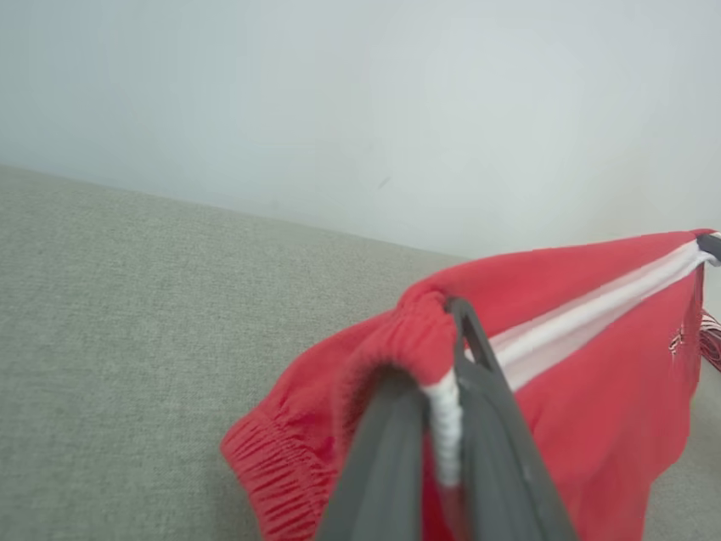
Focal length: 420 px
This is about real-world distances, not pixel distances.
The estimated distance from the point at (587, 125) to the point at (667, 536) is 53.7 cm.
The distance between the camera and the point at (279, 89) comes out to 46.1 cm.
Of the point at (695, 70) and the point at (667, 536), the more distant from the viewpoint is the point at (695, 70).
Between the point at (82, 494) and the point at (188, 221), the one more in the foreground is the point at (82, 494).
In this image, the depth of the point at (587, 125) is roughly 55.8 cm.
